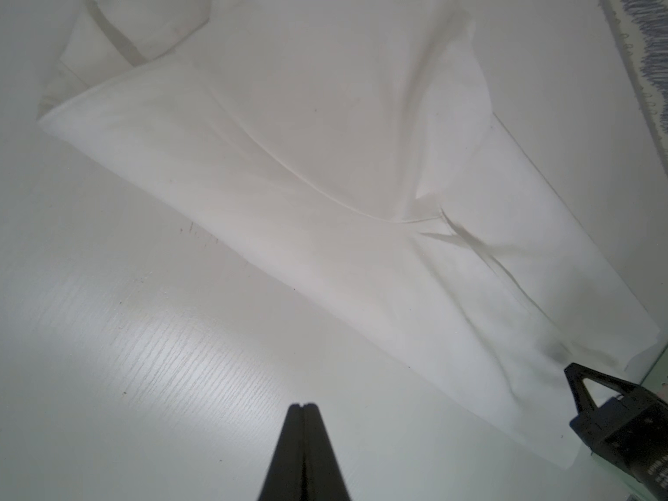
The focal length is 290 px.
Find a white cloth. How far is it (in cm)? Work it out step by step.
Position in the image: (310, 127)
Endpoints: (304, 294), (469, 45)
Span in the image = sqrt((469 - 304)**2 + (294 - 45)**2) = 299 px
Real span ~ 24.1 cm
Depth = focal length * real span / span in the image = 290 * 24.1 / 299 = 23.4 cm
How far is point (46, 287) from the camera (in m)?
0.192
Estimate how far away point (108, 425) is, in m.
0.222
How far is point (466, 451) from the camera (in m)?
0.355
